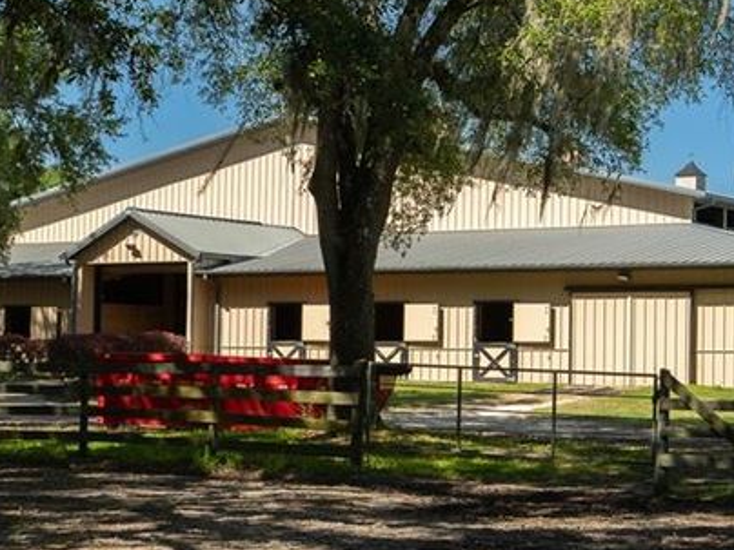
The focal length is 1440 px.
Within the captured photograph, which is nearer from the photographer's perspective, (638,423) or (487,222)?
(638,423)

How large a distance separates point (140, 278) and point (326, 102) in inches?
1256

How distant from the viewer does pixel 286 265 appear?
3909cm

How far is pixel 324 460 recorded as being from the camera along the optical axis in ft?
56.6

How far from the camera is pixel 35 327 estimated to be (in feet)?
144

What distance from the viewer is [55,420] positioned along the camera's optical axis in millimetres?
19778

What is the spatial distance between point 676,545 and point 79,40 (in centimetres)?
671

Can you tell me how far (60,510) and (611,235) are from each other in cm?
2664

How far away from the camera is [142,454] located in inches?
728

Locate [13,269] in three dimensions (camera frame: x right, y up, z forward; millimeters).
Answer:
(-10425, 147, 43898)

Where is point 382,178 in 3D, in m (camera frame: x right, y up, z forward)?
(0.22, 1.33, 19.93)

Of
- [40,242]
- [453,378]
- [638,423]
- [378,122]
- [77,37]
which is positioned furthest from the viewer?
[40,242]

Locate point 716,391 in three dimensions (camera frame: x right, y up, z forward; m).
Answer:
(8.01, -2.66, 32.33)

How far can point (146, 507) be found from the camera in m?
13.6

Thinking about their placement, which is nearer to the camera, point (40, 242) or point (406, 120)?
point (406, 120)

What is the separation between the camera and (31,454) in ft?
61.5

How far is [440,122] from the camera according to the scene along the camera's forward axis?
2011cm

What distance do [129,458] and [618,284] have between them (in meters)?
19.4

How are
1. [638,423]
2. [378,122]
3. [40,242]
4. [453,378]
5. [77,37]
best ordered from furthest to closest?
1. [40,242]
2. [453,378]
3. [638,423]
4. [378,122]
5. [77,37]

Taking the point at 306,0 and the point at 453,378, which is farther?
the point at 453,378

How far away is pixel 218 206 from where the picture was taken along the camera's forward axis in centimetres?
4710

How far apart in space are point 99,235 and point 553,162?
23.4m

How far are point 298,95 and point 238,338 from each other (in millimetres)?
25928
